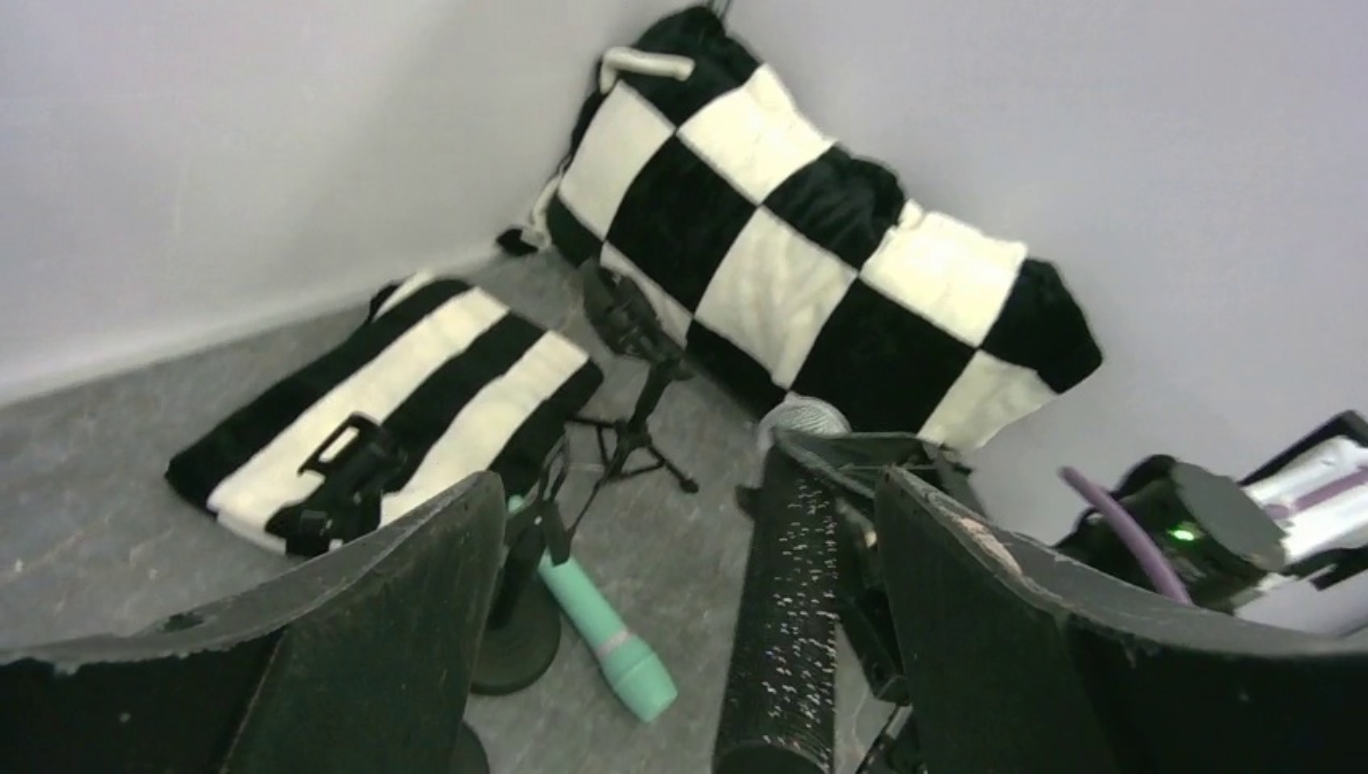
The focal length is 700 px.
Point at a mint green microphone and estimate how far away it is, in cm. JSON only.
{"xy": [634, 669], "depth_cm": 57.0}
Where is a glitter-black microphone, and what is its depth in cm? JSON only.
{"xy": [776, 726], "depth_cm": 21.7}
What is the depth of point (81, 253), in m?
0.56
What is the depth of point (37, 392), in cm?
57.9
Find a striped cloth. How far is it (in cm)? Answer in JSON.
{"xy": [463, 378], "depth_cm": 71.8}
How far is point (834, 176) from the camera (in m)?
0.79
